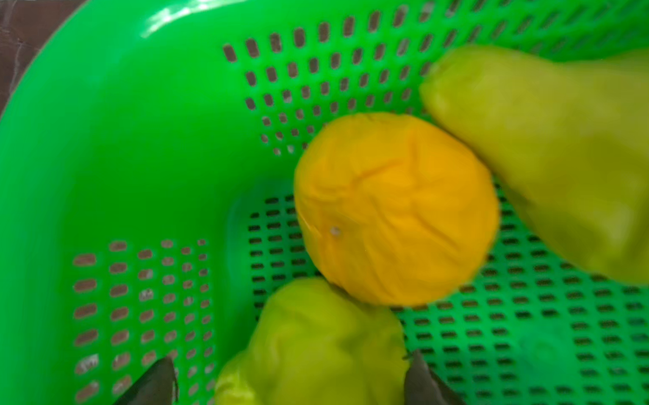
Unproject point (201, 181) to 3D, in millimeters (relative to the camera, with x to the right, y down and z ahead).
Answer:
(-56, -9, 121)

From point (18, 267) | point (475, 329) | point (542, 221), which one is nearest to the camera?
point (18, 267)

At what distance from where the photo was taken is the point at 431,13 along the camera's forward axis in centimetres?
8.9

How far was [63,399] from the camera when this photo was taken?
0.07 m

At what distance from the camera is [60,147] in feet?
0.24

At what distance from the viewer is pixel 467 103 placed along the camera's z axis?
9.2 centimetres

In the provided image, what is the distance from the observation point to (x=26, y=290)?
0.07 metres

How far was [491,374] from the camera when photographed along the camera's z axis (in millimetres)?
146

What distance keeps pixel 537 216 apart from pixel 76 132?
139mm

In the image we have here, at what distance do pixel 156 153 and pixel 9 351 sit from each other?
0.217 feet

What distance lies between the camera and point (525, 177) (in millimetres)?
92

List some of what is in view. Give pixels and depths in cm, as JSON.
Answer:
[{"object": "green basket", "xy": [100, 139], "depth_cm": 8.0}, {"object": "round orange-yellow fruit", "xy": [395, 209], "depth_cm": 9.1}, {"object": "yellow-green pear", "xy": [321, 371], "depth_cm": 8.5}]

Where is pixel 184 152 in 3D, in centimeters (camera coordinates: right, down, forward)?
(-5.5, -1.8, 10.5)

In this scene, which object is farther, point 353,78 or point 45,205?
point 353,78

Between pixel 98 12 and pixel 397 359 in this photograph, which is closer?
pixel 98 12

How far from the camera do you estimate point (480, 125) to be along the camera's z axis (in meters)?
0.09

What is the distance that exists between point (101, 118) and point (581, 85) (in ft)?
0.43

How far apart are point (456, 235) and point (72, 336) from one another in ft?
0.39
